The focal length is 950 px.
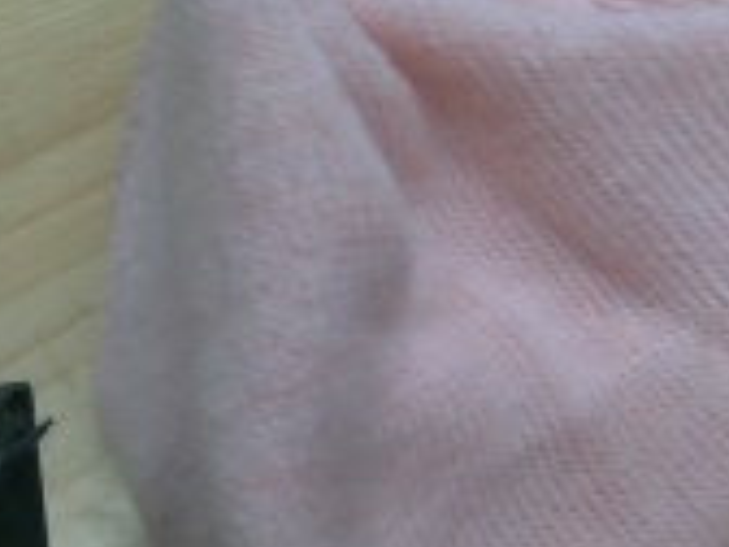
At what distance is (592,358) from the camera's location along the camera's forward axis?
131mm

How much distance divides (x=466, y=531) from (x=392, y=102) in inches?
2.41

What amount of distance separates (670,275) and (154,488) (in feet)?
0.250

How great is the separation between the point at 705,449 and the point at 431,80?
6.3 centimetres

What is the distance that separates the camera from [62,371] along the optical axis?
0.458 ft

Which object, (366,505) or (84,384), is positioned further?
(84,384)

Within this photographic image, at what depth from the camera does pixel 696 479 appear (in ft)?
0.400

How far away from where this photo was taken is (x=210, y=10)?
122mm

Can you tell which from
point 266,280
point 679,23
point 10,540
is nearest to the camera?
point 10,540

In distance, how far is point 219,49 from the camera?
0.395ft

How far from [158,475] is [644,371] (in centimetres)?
6.7

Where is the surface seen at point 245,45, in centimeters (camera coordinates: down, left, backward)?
(-2.8, 1.5, -12.0)

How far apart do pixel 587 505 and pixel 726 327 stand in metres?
0.032

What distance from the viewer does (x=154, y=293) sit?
124 millimetres

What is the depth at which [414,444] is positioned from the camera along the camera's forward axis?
12.2 centimetres

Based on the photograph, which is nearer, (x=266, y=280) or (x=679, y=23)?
(x=266, y=280)

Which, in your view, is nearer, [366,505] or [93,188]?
[366,505]

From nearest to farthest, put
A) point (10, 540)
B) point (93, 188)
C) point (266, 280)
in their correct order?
point (10, 540) < point (266, 280) < point (93, 188)

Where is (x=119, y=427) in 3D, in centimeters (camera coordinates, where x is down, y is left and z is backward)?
(2.2, 3.4, -12.9)

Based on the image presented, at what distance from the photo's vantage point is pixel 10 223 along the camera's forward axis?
151mm

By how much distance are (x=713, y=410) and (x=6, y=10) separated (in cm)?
13.5

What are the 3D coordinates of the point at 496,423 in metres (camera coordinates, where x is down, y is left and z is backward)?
(0.020, -0.018, -0.126)

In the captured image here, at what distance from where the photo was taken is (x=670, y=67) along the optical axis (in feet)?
0.434
